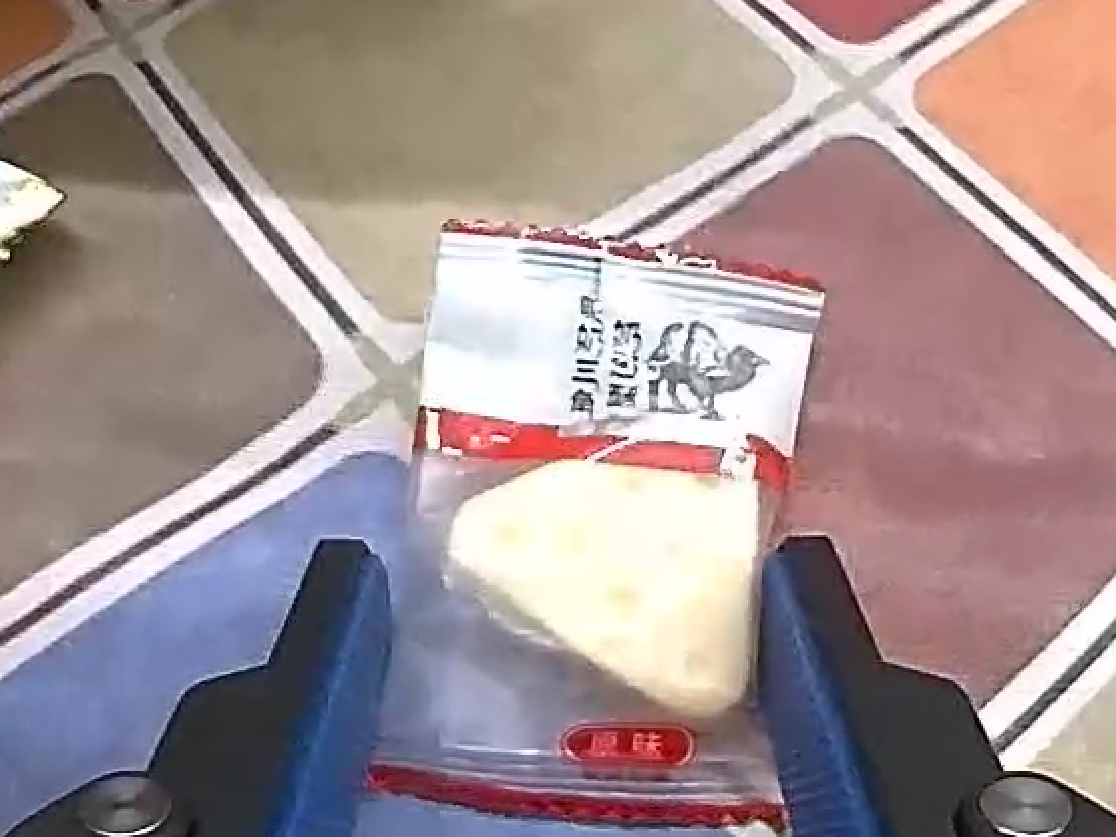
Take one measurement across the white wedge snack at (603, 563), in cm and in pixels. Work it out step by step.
Actual span: about 2.1 cm
Edge pixels: (590, 667), (617, 464)
Span in pixels = sqrt((617 - 590)^2 + (667 - 464)^2) = 205 px
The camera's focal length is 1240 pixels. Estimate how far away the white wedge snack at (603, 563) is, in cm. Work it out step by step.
Depth = focal length * actual span / span in pixels = 1240 * 2.1 / 205 = 12.7 cm
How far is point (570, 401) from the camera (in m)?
0.127
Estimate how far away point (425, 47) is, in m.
0.173
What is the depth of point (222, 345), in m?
0.146
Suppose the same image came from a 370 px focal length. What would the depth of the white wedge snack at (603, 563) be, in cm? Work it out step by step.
Depth = focal length * actual span / span in pixels = 370 * 2.1 / 205 = 3.8 cm
